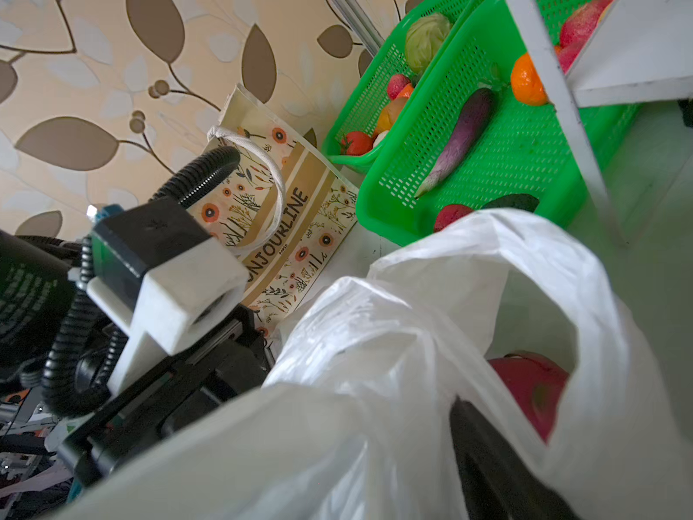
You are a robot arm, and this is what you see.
Q: Depth reading at the spot at pixel x=53, y=113? I need it in m. Roughly is fine. Answer in a sentence.
A: I'd estimate 0.54 m.
Q: How far does the spot at pixel x=67, y=194 lie from the point of view of this shot? I need it in m. Roughly is fine. Answer in a sentence.
A: I'd estimate 0.58 m.
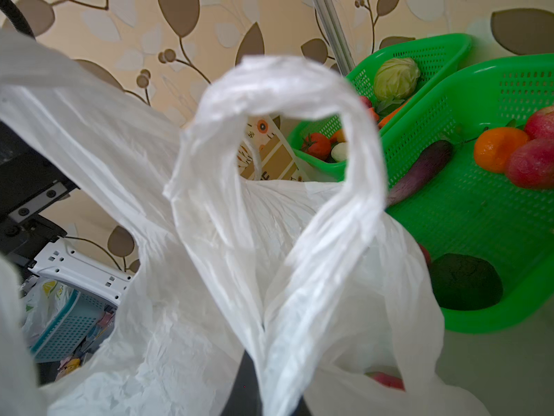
Q: Depth reading at the spot at pixel x=101, y=30? I need it in m. Roughly is fine. Answer in a sentence.
A: I'd estimate 0.49 m.
Q: How far does the spot at pixel x=417, y=39 lie from the point of view of this shot? I need it in m. Roughly is fine. Answer in a sentence.
A: I'd estimate 0.55 m.
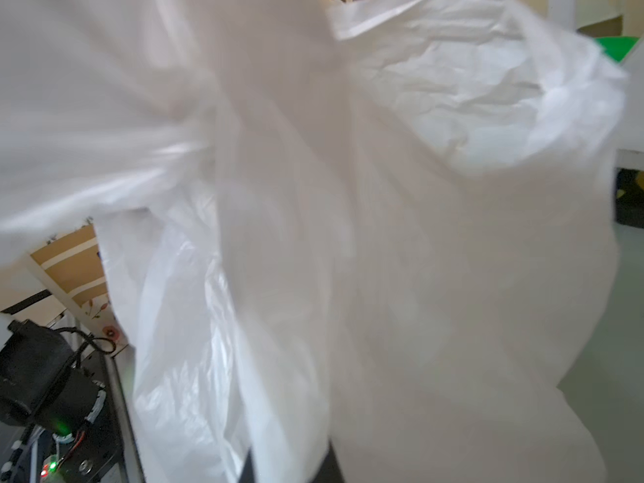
Q: Depth reading at the spot at pixel x=19, y=412? I need it in m. Roughly is fine. Answer in a sentence.
A: I'd estimate 0.34 m.
Q: How far does the spot at pixel x=300, y=428 lie from the point of view of this shot? I need it in m. Roughly is fine. Answer in a sentence.
A: I'd estimate 0.08 m.
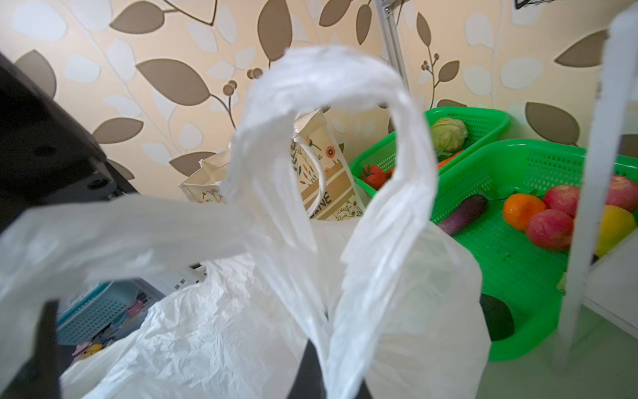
Q: Depth reading at the spot at pixel x=494, y=259? I need it in m. Roughly is fine. Answer in a sentence.
A: I'd estimate 0.39 m.
Q: How far does the spot at pixel x=282, y=23 lie from the point of view of this shot? I need it in m. Roughly is fine. Answer in a sentence.
A: I'd estimate 0.62 m.
